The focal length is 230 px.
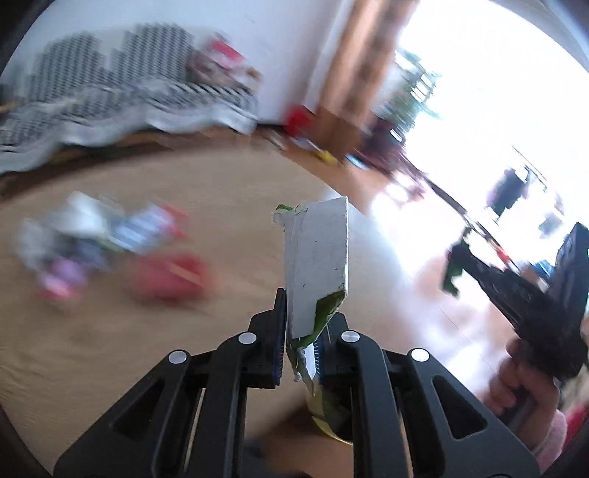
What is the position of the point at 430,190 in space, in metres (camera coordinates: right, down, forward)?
(1.688, -0.609, 2.432)

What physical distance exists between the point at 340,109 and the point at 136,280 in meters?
2.221

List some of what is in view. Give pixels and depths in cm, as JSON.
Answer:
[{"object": "white carton scrap", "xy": [318, 265], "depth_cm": 8.4}]

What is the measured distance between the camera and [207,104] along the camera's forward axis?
3.060 ft

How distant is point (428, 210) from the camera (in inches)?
84.44

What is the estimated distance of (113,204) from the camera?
0.296m

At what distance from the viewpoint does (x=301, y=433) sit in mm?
170

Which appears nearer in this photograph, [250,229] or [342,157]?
[250,229]

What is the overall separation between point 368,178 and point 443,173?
4.772 ft

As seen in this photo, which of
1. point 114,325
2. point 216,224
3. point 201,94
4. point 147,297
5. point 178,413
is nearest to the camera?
point 178,413

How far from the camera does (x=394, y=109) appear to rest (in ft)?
6.933

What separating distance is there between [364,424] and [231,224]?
353mm

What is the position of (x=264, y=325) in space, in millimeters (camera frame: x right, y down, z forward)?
(-12, 35, 85)

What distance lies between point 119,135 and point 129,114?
106 mm

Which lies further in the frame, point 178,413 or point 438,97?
point 438,97

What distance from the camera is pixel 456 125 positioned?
219.0 centimetres

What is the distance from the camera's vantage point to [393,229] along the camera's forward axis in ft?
4.977

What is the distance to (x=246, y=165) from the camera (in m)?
0.529
